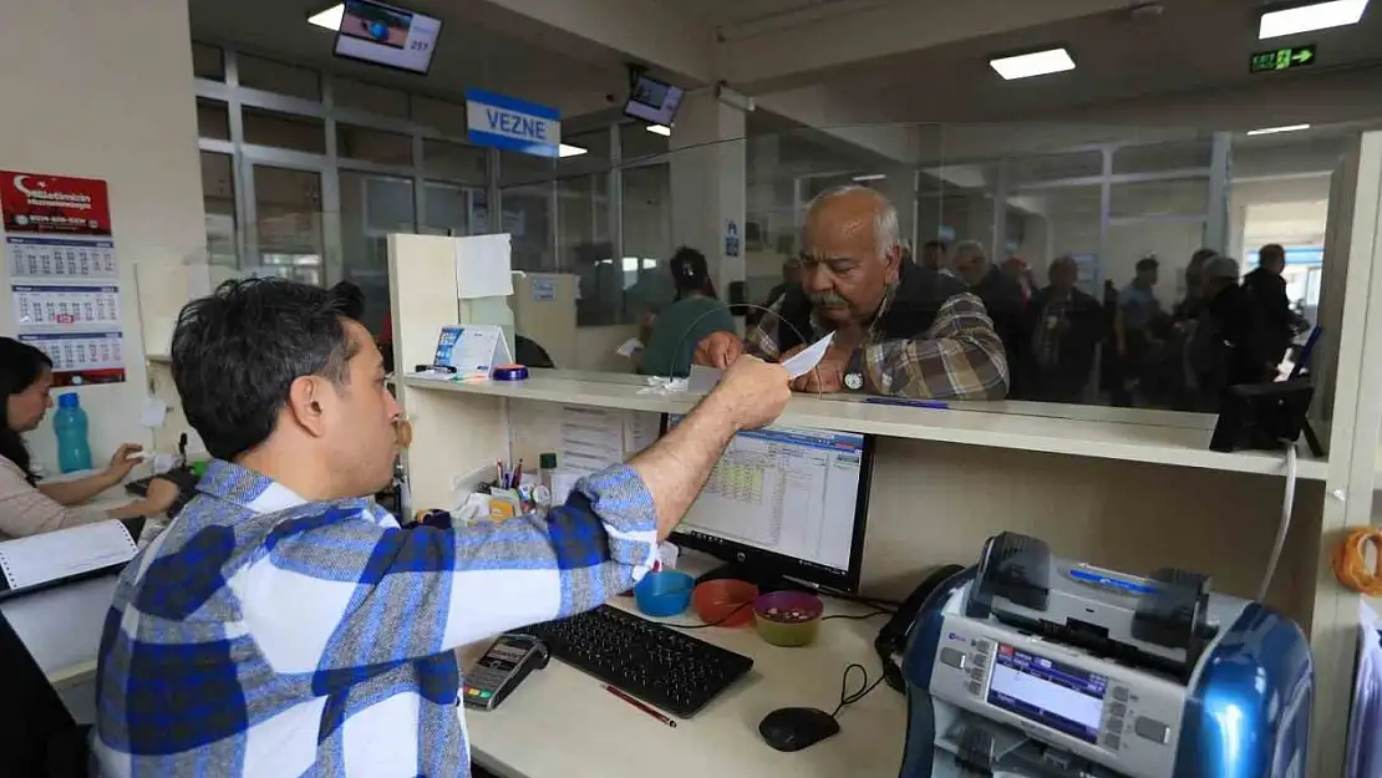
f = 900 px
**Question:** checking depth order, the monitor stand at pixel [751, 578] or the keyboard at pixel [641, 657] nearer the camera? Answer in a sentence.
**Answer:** The keyboard is closer to the camera.

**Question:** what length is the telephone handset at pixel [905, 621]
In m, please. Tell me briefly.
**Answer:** around 0.2 meters

